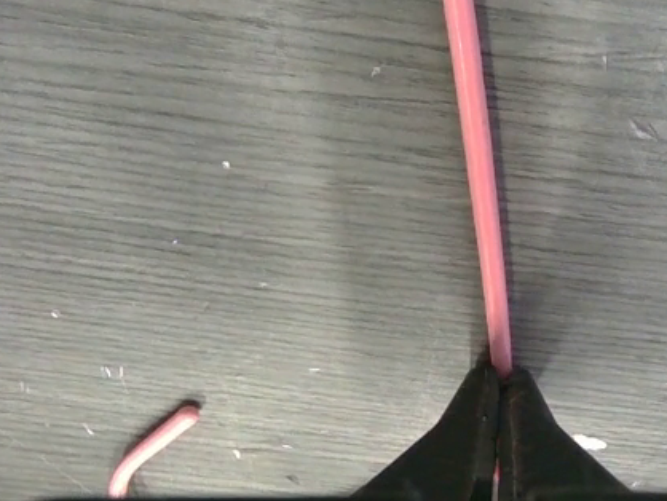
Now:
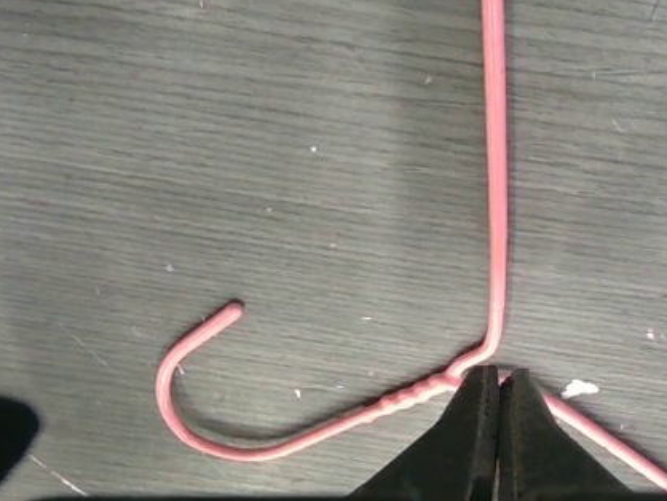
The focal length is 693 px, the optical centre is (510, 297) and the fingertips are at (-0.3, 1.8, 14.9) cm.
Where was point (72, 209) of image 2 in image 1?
out of view
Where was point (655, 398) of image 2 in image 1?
out of view
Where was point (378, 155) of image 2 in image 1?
[314, 171]
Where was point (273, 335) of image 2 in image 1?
[199, 390]
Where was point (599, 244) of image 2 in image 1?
[609, 279]
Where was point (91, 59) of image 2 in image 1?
out of view
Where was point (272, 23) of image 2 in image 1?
out of view
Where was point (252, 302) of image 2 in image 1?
[167, 353]
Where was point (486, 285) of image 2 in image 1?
[467, 328]
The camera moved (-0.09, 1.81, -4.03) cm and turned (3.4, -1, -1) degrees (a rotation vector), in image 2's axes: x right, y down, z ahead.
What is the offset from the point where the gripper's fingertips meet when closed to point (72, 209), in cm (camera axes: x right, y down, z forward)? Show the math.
In image 1: out of view, so can't triangulate
Depth by eye: about 17.4 cm
Right of the camera = (x - centre x) * depth / focal length = (72 - 510) * 17.4 / 693 = -11.0 cm
Down from the camera = (y - centre y) * depth / focal length = (209 - 297) * 17.4 / 693 = -2.2 cm
From the fingertips = (right, down, depth) - fingertips = (-11.0, -2.2, 17.4) - (-0.3, 1.8, 14.9) = (-10.7, -4.0, 2.5) cm
Between the fingers? no
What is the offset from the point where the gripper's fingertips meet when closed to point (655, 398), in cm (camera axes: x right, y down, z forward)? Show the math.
In image 1: out of view, so can't triangulate
Depth by eye: about 20.0 cm
Right of the camera = (x - centre x) * depth / focal length = (655 - 510) * 20.0 / 693 = 4.2 cm
Down from the camera = (y - centre y) * depth / focal length = (398 - 297) * 20.0 / 693 = 2.9 cm
From the fingertips = (right, down, depth) - fingertips = (4.2, 2.9, 20.0) - (-0.3, 1.8, 14.9) = (4.5, 1.1, 5.1) cm
Between the fingers? no
